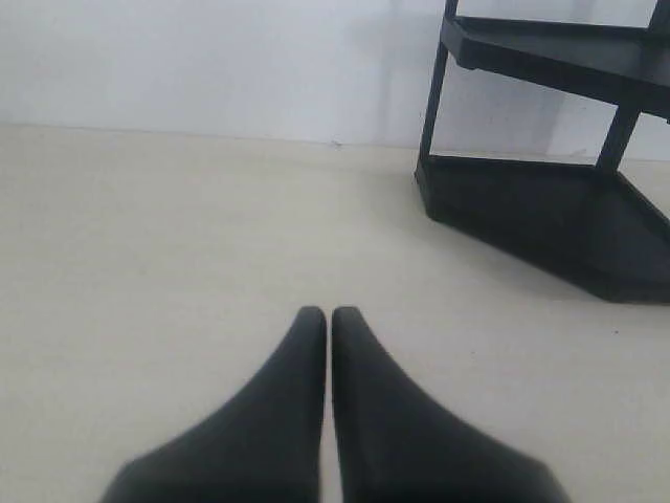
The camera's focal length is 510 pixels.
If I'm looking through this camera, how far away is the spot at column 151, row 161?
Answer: Approximately 0.610m.
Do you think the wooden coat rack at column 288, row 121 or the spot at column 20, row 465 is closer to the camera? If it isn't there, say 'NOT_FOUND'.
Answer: NOT_FOUND
